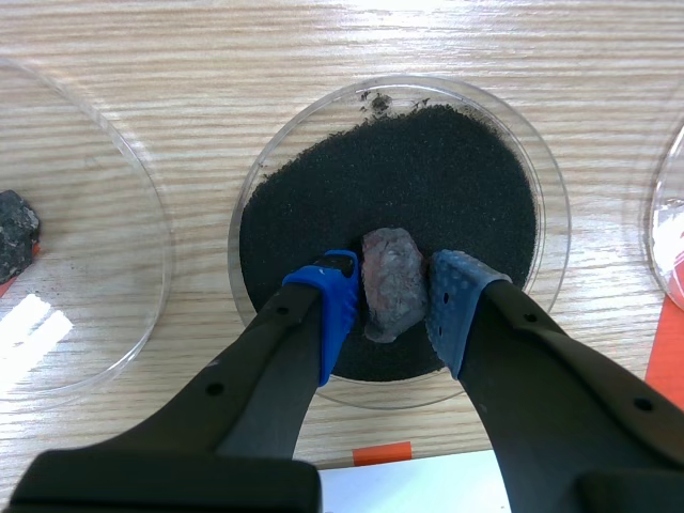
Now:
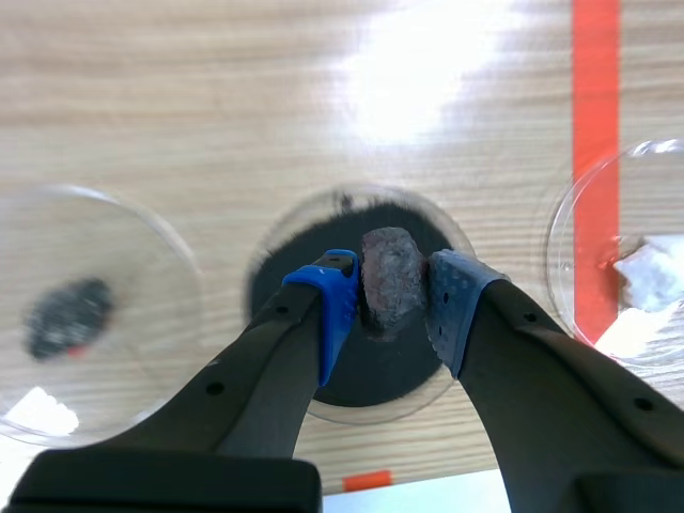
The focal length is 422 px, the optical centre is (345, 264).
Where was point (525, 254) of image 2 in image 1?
[625, 183]
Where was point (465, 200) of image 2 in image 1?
[557, 98]
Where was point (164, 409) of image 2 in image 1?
on the gripper
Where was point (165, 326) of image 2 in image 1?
[119, 261]
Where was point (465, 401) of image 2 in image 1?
hidden
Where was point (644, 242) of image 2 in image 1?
out of view
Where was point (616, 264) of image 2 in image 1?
out of view
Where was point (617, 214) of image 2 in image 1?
out of view
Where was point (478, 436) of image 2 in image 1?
hidden
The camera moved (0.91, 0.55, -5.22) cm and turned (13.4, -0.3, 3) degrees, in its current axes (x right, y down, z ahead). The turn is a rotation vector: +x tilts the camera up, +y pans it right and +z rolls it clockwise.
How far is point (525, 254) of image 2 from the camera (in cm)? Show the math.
Match in image 1: (625, 183)
Lens distortion: small
Corrected for the turn = (625, 183) rotated by (-13.4, 0.3, -3) degrees = (620, 268)
Shift in x = 620 - 525 = 95 px
Pixels from centre = 620 - 345 = 275 px
Depth = (focal length · move right - pixels from centre · move ahead) / shift = (422 · 0.91 - 275 · (-5.22)) / 95 = (384.02 - (-1435.5)) / 95 = 1819.52 / 95 = 19.2 cm
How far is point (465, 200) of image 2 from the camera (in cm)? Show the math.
Match in image 1: (557, 98)
Lens distortion: small
Corrected for the turn = (557, 98) rotated by (-13.4, 0.3, -3) degrees = (540, 194)
Shift in x = 540 - 465 = 75 px
Pixels from centre = 540 - 345 = 195 px
Depth = (focal length · move right - pixels from centre · move ahead) / shift = (422 · 0.91 - 195 · (-5.22)) / 75 = (384.02 - (-1017.9)) / 75 = 1401.92 / 75 = 18.7 cm
